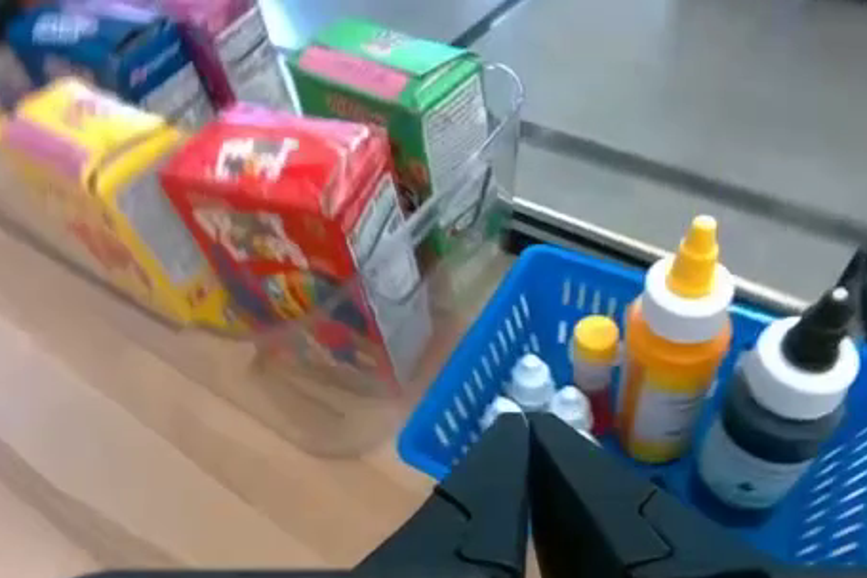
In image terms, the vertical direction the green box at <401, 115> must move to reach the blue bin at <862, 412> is down.
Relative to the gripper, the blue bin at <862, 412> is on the right.
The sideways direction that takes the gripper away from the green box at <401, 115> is right.
